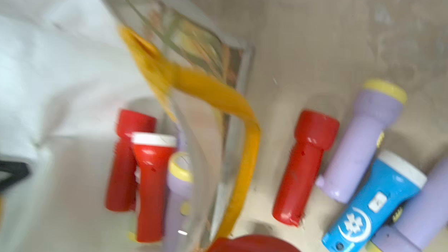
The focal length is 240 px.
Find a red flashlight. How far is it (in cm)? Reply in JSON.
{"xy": [315, 130], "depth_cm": 25.2}
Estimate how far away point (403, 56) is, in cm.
27.1
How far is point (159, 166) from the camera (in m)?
0.272
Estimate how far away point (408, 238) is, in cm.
23.0
